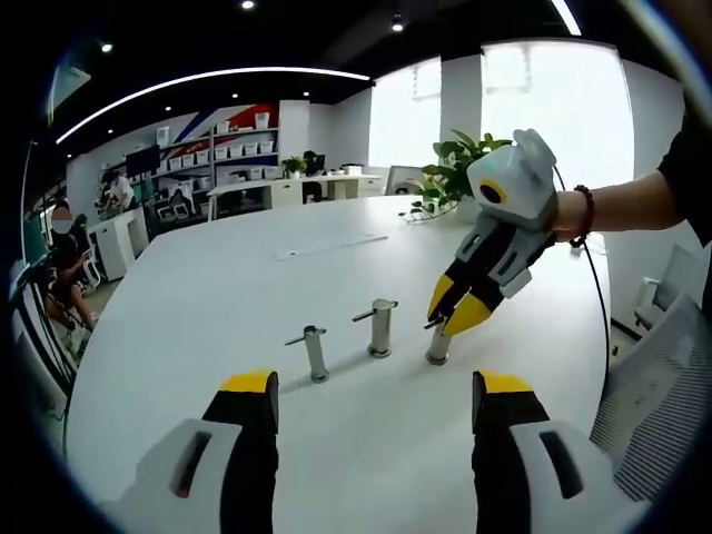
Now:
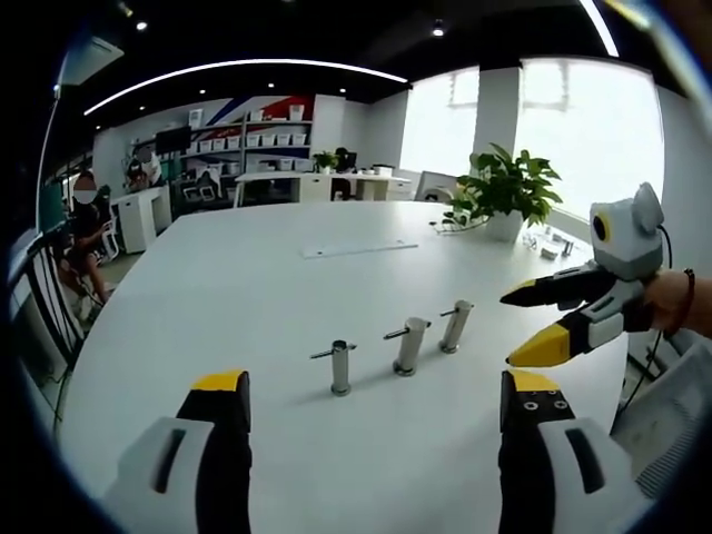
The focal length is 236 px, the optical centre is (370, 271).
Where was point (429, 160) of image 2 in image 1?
[397, 154]
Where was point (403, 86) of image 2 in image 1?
[366, 83]
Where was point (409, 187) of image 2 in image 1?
[380, 183]
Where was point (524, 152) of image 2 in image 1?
[487, 136]
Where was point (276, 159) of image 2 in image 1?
[246, 169]
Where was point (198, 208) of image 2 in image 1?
[173, 226]
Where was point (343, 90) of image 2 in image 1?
[306, 94]
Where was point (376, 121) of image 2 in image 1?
[342, 121]
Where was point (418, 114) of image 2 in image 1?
[383, 109]
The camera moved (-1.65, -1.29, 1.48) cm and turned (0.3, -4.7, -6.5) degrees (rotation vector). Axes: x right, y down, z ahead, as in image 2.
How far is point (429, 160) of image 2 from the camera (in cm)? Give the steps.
Same point in image 1: (397, 154)
Lens distortion: too large to triangulate
Depth by eye ≈ 352.4 cm
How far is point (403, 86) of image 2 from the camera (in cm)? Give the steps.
Same point in image 1: (366, 83)
Lens distortion: too large to triangulate
Depth by eye ≈ 363.0 cm
